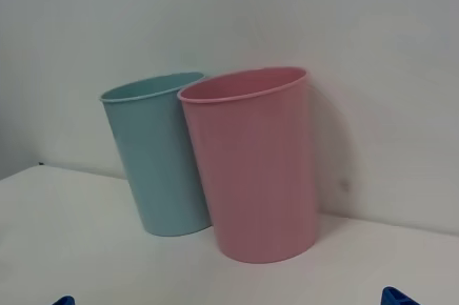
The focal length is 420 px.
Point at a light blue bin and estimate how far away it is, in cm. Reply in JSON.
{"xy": [160, 164], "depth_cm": 59.3}
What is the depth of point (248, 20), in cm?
57.1
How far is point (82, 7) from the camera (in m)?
0.758
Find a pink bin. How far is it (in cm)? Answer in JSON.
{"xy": [256, 168], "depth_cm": 48.3}
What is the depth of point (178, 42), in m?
0.661
